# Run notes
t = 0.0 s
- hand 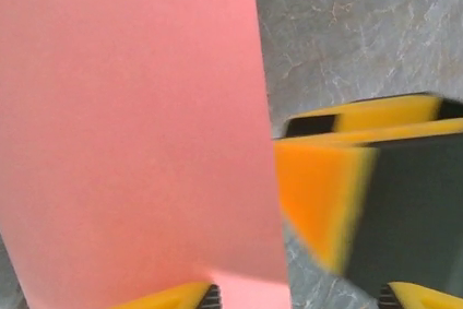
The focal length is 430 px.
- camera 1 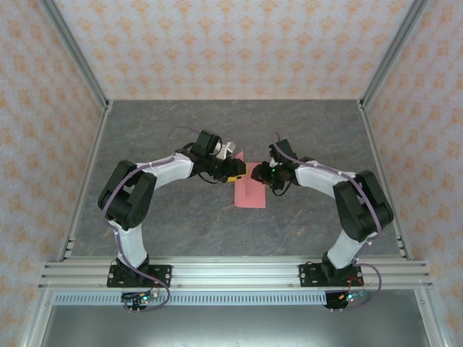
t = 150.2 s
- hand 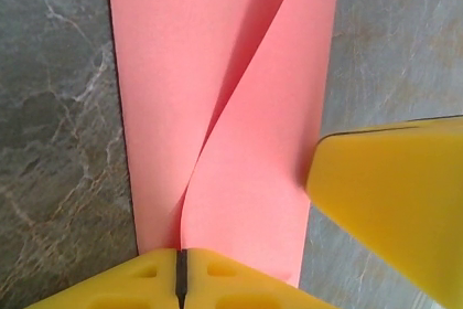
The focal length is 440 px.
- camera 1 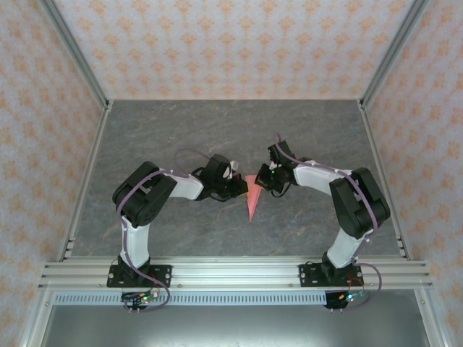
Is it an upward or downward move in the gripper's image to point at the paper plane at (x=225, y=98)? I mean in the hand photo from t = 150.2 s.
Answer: up
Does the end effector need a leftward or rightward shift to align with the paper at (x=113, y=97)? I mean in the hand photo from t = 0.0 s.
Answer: left
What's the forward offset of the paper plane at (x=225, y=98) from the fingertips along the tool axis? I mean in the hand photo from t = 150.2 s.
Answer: 2 centimeters
